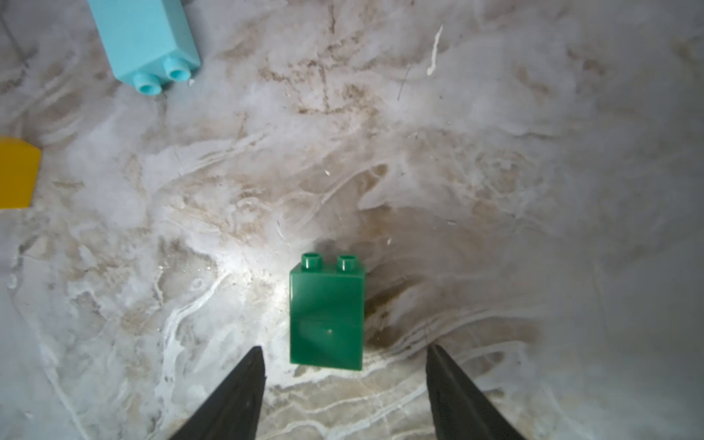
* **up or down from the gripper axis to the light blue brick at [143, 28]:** up
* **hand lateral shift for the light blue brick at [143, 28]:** 8.4cm left
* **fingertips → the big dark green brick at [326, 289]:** 2.6cm
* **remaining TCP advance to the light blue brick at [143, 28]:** 5.9cm
